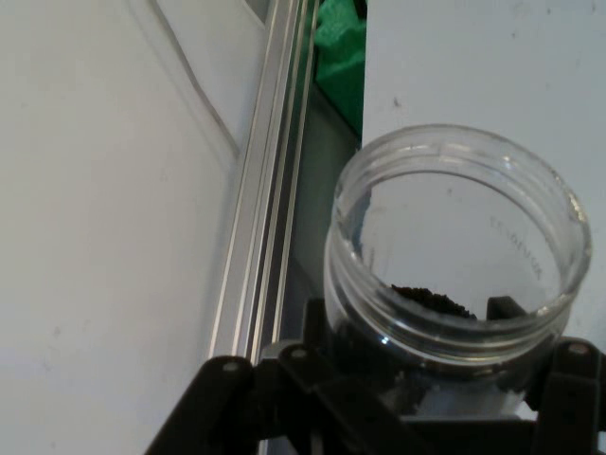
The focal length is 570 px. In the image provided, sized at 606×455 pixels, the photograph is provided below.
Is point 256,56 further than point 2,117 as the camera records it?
Yes

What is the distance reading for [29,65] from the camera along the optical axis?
0.52 m

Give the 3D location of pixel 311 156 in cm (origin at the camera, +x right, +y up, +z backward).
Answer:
(1.2, 11.0, -89.2)

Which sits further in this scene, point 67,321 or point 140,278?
point 140,278

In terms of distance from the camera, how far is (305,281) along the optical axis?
77.5 centimetres

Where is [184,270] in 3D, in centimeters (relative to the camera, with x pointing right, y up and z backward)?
(-12.7, -4.6, -61.1)

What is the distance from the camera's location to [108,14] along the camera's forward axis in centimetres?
61.5

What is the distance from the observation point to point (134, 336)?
0.54m

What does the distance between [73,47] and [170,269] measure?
0.782ft

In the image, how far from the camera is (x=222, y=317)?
1.883 feet

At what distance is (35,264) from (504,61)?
44.8 cm

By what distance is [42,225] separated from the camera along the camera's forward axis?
0.49m

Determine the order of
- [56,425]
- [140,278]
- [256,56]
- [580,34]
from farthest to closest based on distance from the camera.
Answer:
[256,56] > [140,278] > [580,34] > [56,425]

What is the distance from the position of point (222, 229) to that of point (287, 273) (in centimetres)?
10.2

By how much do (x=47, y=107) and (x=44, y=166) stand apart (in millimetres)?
58

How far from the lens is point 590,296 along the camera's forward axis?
0.38m

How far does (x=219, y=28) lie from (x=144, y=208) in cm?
31.8

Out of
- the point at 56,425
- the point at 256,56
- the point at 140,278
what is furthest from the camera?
the point at 256,56

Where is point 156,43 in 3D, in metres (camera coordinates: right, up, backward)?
(-0.170, 0.214, -0.669)

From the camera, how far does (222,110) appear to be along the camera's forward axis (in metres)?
0.74

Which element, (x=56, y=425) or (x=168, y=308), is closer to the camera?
(x=56, y=425)

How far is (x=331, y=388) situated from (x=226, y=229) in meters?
0.56

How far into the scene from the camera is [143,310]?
1.814 ft
